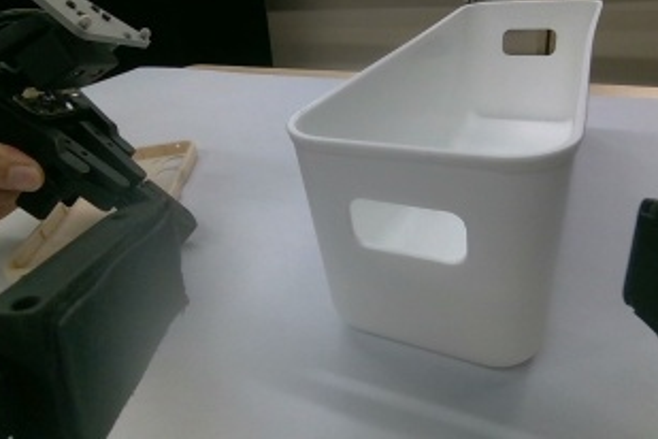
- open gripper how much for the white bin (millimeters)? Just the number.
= 88
